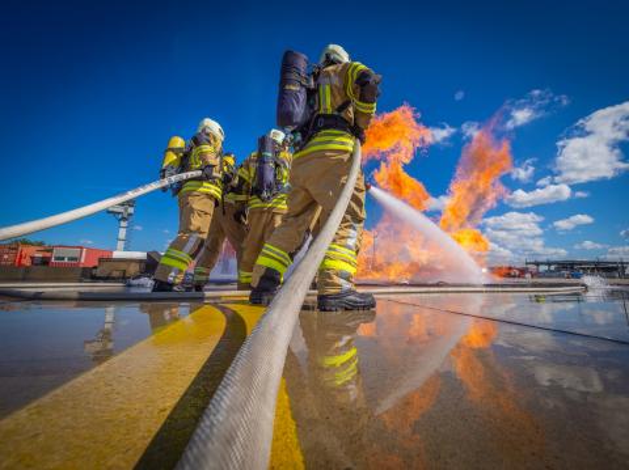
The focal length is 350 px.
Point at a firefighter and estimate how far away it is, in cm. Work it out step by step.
Position in the image: (325, 186)
Opposite edges: (317, 304), (346, 53)
Apparent size = √((346 - 317)² + (304 - 53)²) = 253 px
True size ≈ 169.0 cm
Distance from the camera = focal length × true size / apparent size = 350 × 169.0 / 253 = 233.8 cm
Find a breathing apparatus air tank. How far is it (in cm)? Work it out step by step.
Position in the image: (292, 90)
Opposite edges: (290, 130), (295, 53)
Apparent size = √((295 - 290)² + (130 - 53)²) = 77 px
True size ≈ 49.3 cm
Distance from the camera = focal length × true size / apparent size = 350 × 49.3 / 77 = 224.1 cm
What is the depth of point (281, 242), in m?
2.457
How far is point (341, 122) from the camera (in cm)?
234.7
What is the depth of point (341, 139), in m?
2.280
